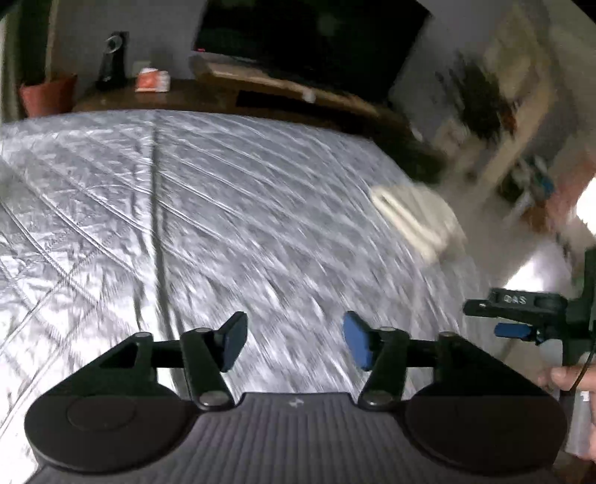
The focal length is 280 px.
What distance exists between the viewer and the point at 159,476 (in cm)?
3.3

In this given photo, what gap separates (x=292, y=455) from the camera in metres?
0.042

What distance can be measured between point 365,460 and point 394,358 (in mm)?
45

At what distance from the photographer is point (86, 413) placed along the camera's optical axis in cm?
4.3

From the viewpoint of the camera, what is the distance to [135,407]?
5.1 centimetres

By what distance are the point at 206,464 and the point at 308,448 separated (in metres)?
0.019

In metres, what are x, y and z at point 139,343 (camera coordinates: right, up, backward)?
(-0.057, -0.032, -0.086)

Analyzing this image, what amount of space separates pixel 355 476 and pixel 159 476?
34mm

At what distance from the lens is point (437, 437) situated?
43mm

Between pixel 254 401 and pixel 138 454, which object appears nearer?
pixel 138 454

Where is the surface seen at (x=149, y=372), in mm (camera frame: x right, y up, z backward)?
(-43, -34, -68)

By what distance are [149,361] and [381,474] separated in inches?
2.82

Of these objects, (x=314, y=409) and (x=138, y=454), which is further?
(x=314, y=409)

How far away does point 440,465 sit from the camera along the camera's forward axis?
3.5 cm

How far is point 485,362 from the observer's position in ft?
0.228

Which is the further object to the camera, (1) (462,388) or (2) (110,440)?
(1) (462,388)

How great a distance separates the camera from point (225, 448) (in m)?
0.043
